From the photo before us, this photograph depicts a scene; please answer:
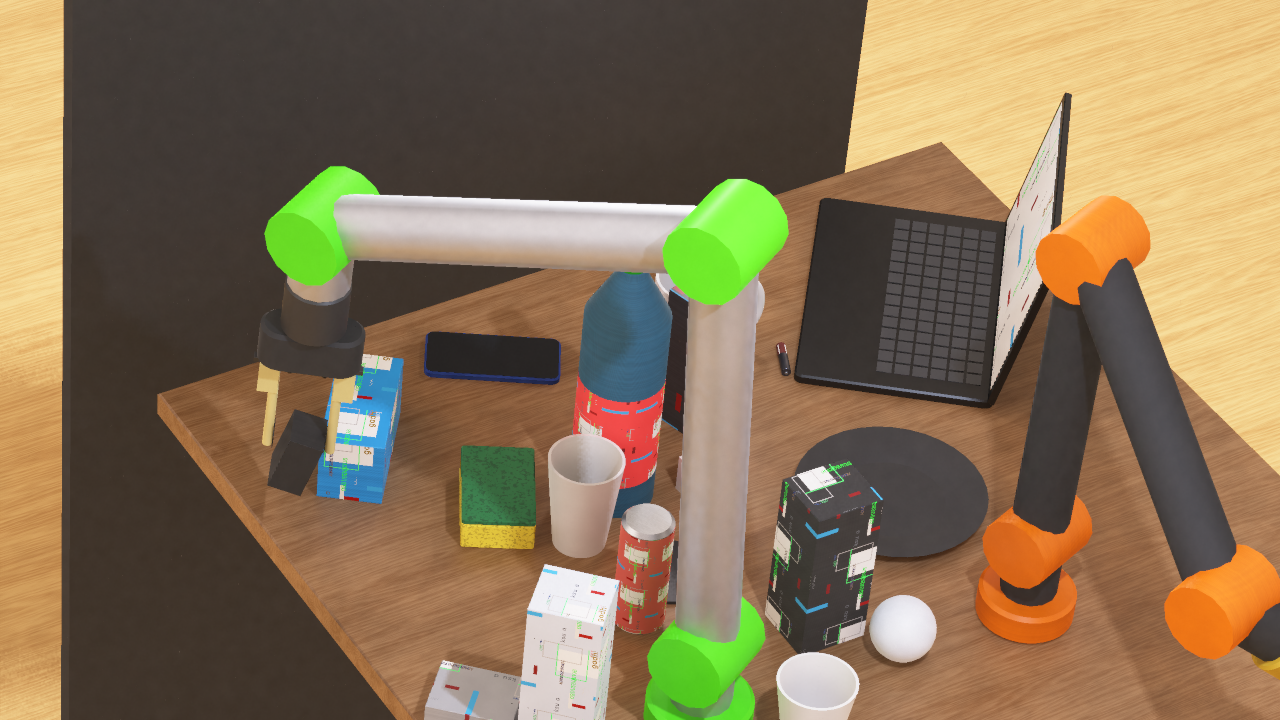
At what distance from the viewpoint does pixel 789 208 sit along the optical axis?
532.0 centimetres

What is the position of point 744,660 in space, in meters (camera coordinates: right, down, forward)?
(0.100, 0.286, 4.616)

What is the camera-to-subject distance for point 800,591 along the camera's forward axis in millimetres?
4732

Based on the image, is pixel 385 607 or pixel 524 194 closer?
pixel 385 607

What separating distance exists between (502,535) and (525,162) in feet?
2.13

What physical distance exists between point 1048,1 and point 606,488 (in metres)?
2.63

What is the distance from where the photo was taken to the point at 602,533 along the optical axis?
15.892 ft

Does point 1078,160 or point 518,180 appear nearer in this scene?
point 518,180

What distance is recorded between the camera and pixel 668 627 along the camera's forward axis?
4.62 metres

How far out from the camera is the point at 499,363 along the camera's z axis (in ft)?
16.62

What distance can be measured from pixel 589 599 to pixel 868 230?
90.7cm

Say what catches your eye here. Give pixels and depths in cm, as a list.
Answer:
- box (364, 434): 486.1 cm
- plate (911, 486): 497.5 cm

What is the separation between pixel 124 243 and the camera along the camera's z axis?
5104 mm

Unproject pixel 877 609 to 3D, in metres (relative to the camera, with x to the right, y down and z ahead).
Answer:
(0.233, 0.245, 4.759)

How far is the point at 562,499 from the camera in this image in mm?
4806

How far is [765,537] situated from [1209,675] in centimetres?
46.9

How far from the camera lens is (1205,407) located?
5116mm
